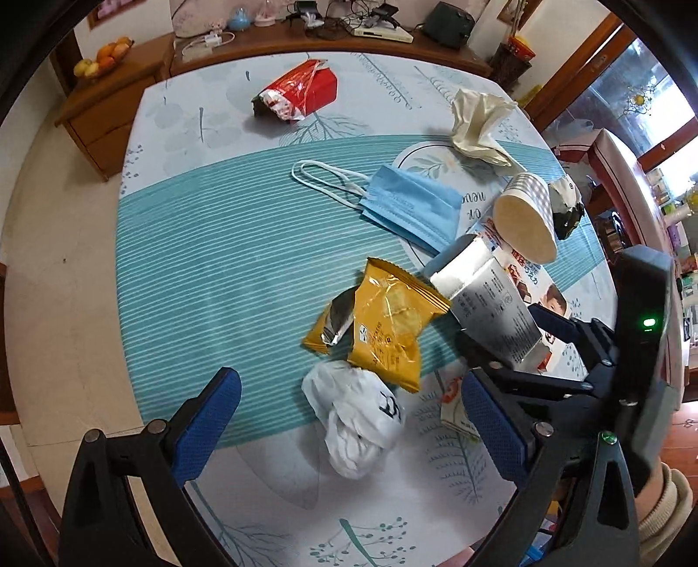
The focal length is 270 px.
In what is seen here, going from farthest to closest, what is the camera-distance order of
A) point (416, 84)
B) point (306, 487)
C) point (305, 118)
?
1. point (416, 84)
2. point (305, 118)
3. point (306, 487)

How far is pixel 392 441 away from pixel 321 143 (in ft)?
0.801

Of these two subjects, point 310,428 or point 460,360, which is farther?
point 460,360

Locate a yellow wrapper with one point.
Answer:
[388, 322]

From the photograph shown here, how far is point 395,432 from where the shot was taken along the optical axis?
129 millimetres

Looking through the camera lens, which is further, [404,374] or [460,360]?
[460,360]

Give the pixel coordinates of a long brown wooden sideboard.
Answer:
[305, 42]

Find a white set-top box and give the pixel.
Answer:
[379,32]

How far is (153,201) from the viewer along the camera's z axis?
0.175m

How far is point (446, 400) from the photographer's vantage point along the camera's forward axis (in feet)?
0.613

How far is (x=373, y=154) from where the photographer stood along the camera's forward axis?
9.06 inches

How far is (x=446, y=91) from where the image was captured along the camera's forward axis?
0.986 feet

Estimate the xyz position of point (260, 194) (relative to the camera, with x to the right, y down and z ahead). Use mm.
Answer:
(-71, -80, 196)

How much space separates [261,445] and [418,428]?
4.48 inches

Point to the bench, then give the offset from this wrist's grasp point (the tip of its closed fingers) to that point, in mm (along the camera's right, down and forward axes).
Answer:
(183,244), offset (-125, -74, 44)

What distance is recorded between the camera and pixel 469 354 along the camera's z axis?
161 millimetres

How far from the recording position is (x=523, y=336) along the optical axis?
0.602 ft

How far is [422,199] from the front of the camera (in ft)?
0.668

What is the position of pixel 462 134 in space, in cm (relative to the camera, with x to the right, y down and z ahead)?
(12.4, -17.6, 23.6)

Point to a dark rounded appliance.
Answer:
(449, 17)

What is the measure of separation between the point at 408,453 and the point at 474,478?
7.9cm

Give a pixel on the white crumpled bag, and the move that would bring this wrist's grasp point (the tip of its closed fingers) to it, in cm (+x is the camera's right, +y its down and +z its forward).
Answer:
(358, 418), offset (0.5, 2.9, -0.3)

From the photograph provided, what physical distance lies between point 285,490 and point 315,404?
7.6 centimetres
